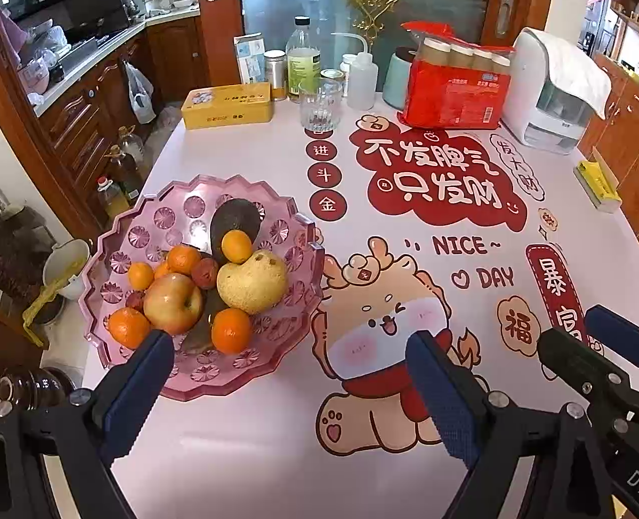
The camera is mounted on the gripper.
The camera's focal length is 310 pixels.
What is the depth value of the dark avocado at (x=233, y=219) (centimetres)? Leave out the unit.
32.5
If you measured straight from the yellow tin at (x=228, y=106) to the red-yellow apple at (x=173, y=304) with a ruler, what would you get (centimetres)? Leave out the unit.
42.4
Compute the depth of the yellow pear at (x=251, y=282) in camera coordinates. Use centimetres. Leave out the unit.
28.1
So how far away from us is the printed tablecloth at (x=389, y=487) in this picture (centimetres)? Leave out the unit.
24.5
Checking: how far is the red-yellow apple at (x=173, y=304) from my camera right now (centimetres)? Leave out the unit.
27.6
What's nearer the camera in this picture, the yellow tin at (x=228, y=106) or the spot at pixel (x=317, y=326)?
spot at pixel (x=317, y=326)
